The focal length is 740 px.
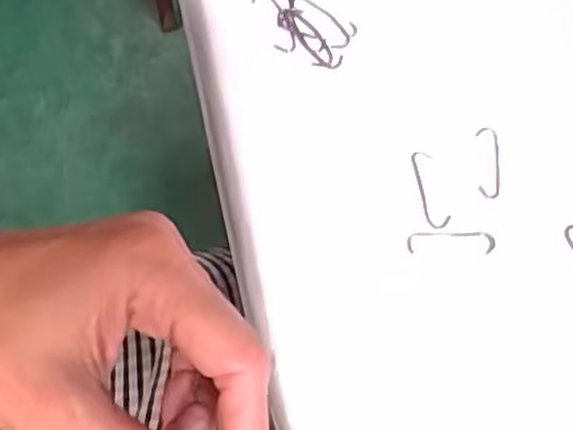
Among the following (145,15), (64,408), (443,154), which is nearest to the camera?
(64,408)

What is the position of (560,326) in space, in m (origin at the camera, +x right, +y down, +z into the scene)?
(0.125, 0.051, 0.335)

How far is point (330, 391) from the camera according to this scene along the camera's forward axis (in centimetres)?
33.0

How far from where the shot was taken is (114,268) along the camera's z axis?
0.647 feet

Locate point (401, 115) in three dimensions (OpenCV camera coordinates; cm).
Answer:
(5.8, -5.0, 37.5)

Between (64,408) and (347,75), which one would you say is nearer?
(64,408)

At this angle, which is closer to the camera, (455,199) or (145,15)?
(455,199)

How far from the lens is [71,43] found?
4.446 feet

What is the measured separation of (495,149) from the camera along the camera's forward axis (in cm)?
37.1

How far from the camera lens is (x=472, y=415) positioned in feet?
1.054

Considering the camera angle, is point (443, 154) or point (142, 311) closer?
point (142, 311)

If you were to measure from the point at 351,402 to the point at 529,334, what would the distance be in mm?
87

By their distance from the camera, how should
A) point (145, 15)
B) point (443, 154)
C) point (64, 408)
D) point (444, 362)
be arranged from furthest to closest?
1. point (145, 15)
2. point (443, 154)
3. point (444, 362)
4. point (64, 408)

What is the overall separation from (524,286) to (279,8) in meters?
0.191

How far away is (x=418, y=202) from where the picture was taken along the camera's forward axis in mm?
356

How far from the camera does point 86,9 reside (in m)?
1.367

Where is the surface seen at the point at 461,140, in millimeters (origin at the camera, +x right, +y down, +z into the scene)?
(88, -37, 371)

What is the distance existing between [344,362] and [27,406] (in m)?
0.172

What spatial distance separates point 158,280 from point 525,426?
7.79 inches

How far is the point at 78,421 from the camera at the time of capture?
0.193 m

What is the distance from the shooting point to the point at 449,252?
347 mm

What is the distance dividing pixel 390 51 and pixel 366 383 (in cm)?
17.3

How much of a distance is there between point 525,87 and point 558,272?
10.1 cm
